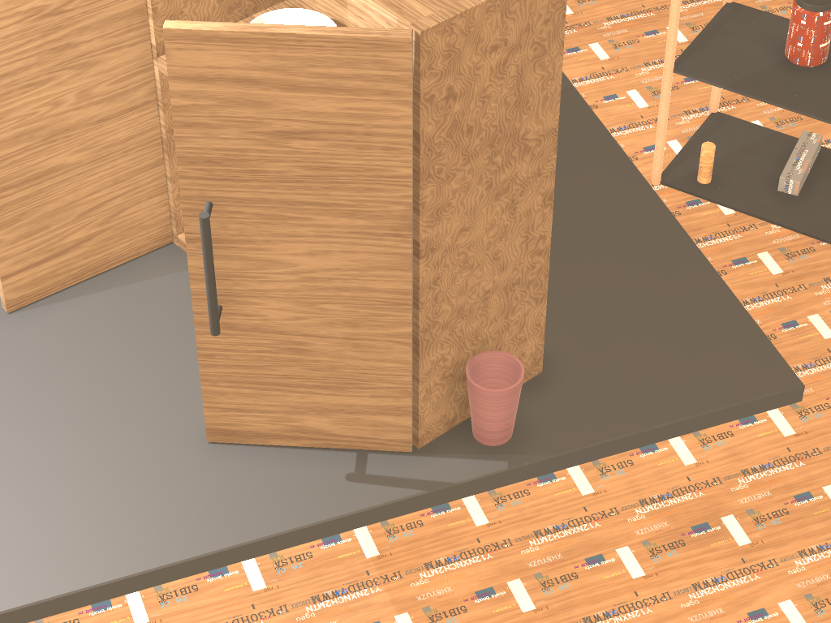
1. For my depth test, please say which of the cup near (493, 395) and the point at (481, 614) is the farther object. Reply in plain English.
Of the cup near (493, 395) and the point at (481, 614), the camera is farther from the point at (481, 614).
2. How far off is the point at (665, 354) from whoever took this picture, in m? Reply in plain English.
The scene depth at the point at (665, 354) is 2.26 m.
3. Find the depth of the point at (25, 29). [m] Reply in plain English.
Measured from the camera, the point at (25, 29) is 2.09 m away.
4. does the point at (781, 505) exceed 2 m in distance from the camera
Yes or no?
yes
